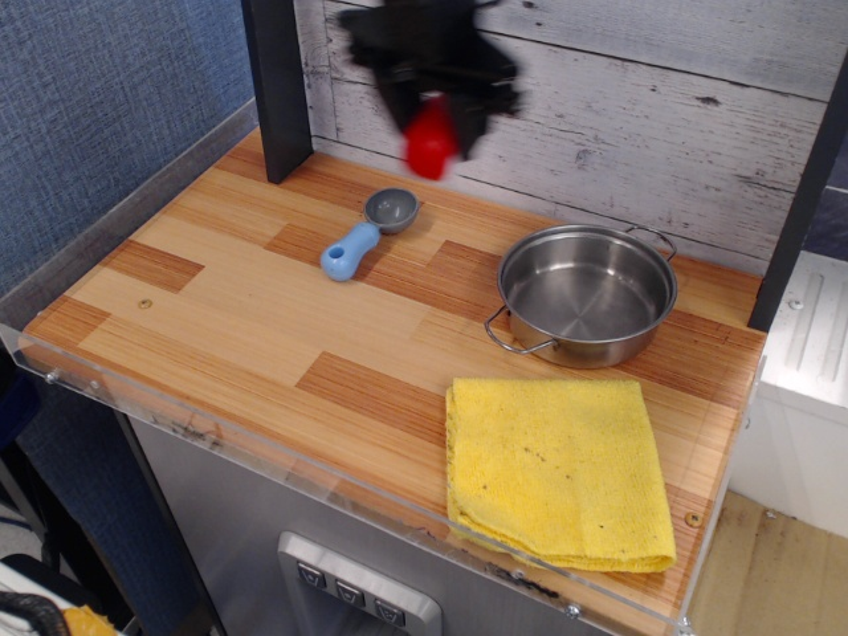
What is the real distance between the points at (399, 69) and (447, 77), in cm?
2.7
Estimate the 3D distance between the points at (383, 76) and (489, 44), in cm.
5.8
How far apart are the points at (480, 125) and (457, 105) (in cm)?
4.3
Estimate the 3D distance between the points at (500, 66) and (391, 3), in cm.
5.7
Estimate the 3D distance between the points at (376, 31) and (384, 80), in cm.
2.4
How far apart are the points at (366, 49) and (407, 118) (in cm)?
4.2
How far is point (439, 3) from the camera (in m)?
0.362
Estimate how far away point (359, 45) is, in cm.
42.2
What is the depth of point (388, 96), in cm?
42.2
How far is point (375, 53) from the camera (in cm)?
41.4
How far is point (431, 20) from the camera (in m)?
0.362
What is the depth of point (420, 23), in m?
0.365
